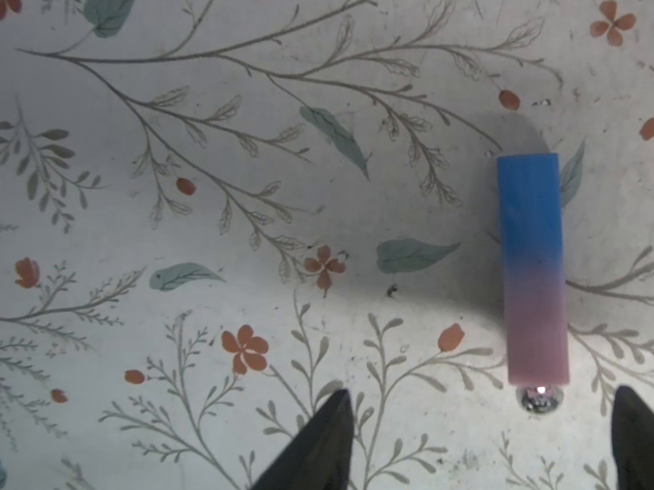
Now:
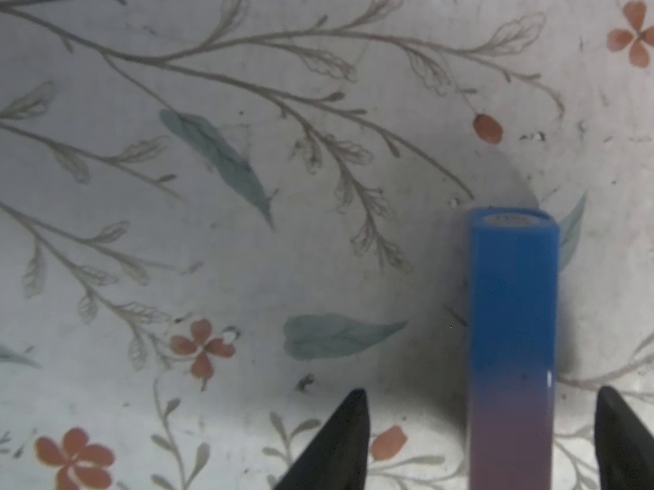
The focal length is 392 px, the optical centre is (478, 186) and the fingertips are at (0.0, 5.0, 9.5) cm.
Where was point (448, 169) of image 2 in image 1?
[483, 131]
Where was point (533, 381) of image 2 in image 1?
[547, 264]
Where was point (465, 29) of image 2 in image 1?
[490, 34]
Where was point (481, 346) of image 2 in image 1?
[509, 249]
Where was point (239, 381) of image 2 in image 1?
[348, 290]
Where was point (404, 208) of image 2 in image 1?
[454, 160]
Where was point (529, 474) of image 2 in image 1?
[550, 343]
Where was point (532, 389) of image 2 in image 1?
[546, 271]
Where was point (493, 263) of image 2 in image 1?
[511, 184]
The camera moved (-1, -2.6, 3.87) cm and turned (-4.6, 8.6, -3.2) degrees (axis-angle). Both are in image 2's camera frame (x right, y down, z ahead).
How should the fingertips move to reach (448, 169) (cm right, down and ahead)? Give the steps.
Match in image 1: (483, 131)
Lens distortion: small
Corrected for the turn = (483, 131) rotated by (4.6, -8.6, 3.2) degrees = (428, 96)
Parallax in y = 96 - 169 = -73 px
Pixels from centre = 96 - 186 = -90 px
Depth = (focal length · move down - pixels from centre · move ahead) / parallax = (392 · (-2.6) - (-90) · 3.87) / (-73) = (-1019.2 - (-348.3)) / (-73) = -670.9 / (-73) = 9.2 cm
Right of the camera = (x - centre x) · depth / focal length = (448 - 478) · 9.2 / 392 = -0.7 cm
Down from the camera = (y - centre y) · depth / focal length = (169 - 186) · 9.2 / 392 = -0.4 cm
From the fingertips = (right, down, depth) - fingertips = (-0.7, -0.4, 9.2) - (0.0, 5.0, 9.5) = (-0.7, -5.4, -0.3) cm
Would closing now pinch that exact spot? no
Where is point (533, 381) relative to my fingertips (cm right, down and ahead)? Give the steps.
Match in image 1: (547, 264)
Lens distortion: small
Corrected for the turn = (547, 264) rotated by (4.6, -8.6, 3.2) degrees = (484, 233)
Parallax in y = 233 - 381 = -148 px
Pixels from centre = 233 - 186 = 47 px
Depth = (focal length · move down - pixels from centre · move ahead) / parallax = (392 · (-2.6) - 47 · 3.87) / (-148) = (-1019.2 - 181.89) / (-148) = -1201.09 / (-148) = 8.1 cm
Right of the camera ≈ 1.1 cm
Down from the camera ≈ 3.8 cm
From the fingertips = (right, down, depth) - fingertips = (1.1, 3.8, 8.1) - (0.0, 5.0, 9.5) = (1.1, -1.2, -1.4) cm
Would closing now pinch that exact spot? maybe
